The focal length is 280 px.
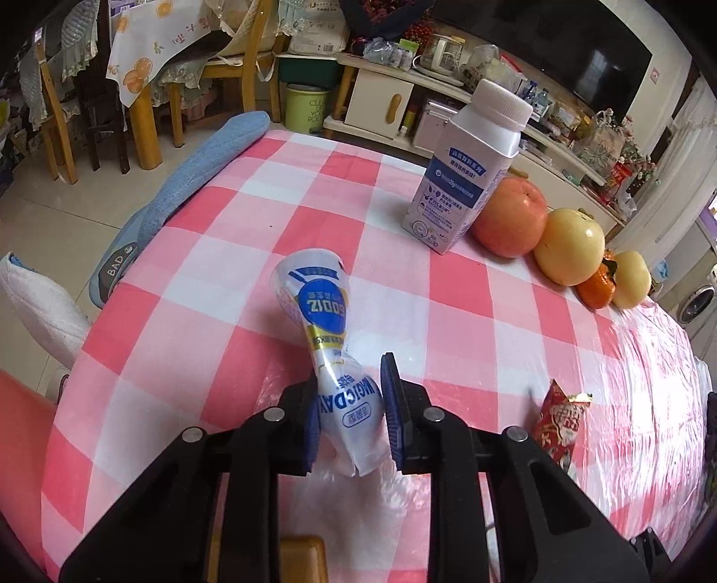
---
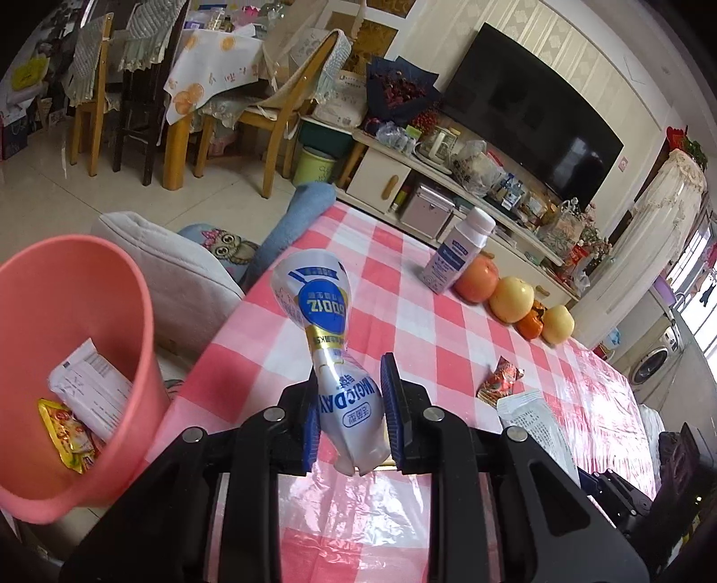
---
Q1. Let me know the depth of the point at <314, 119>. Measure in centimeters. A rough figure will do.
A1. 126

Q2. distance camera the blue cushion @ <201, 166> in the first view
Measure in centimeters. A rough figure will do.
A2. 20

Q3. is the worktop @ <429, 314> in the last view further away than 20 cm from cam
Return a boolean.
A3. true

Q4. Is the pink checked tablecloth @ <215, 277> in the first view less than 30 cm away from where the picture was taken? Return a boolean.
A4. true

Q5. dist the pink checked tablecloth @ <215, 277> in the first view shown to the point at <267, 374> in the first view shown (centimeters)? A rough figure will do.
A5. 7

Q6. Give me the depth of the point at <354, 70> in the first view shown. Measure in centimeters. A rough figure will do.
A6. 89

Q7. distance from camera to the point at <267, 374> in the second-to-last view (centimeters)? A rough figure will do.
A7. 13

